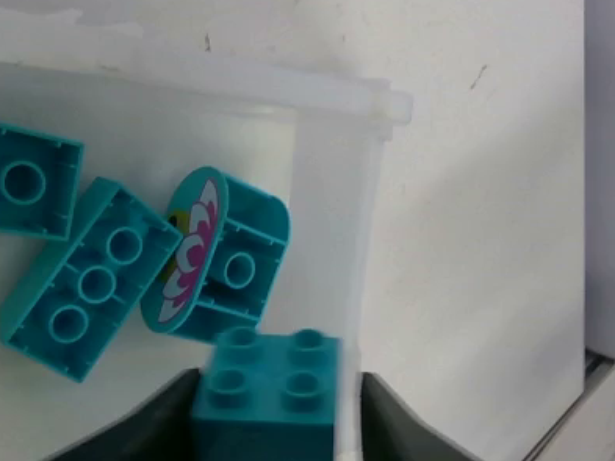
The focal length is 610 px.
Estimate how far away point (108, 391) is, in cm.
23.9
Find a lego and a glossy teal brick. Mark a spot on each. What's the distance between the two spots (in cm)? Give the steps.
Lego: pixel (83, 285), depth ≈ 20.2 cm
Glossy teal brick: pixel (39, 164), depth ≈ 18.3 cm
Gap in the image plane ≈ 3.6 cm
Depth gap = 20.2 − 18.3 = 1.9 cm
Total distance = √(gap in the image plane² + depth gap²) = √(3.6² + 1.9²) = 4.1 cm
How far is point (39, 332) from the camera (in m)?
0.197
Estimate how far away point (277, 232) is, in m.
0.229
